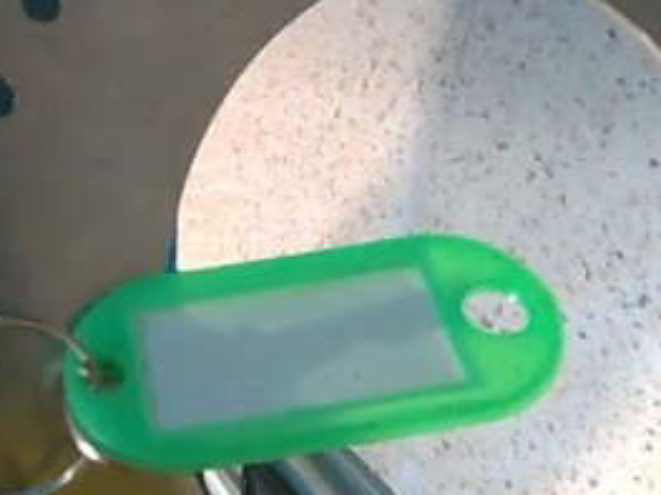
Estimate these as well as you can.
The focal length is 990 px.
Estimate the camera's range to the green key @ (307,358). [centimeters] Approximately 9.8 centimeters.
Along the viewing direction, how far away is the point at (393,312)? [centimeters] Approximately 10.3 centimeters.
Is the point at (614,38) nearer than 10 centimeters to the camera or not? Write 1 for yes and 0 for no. 0
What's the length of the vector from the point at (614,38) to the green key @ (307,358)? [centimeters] Approximately 19.6 centimeters.
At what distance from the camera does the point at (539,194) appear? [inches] Approximately 11.9 inches.
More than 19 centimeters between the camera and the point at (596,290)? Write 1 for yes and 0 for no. 1
